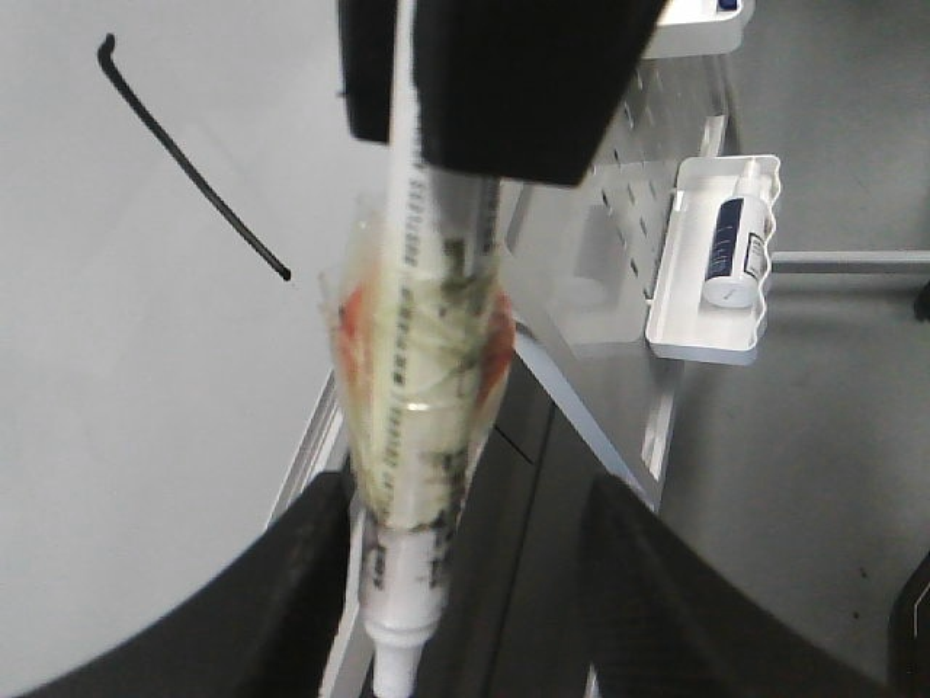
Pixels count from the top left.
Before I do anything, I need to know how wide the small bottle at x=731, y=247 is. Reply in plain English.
The small bottle at x=731, y=247 has a width of 3.7 cm.
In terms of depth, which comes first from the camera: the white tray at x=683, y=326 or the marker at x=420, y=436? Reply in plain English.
Between the marker at x=420, y=436 and the white tray at x=683, y=326, the nearer to the camera turns out to be the marker.
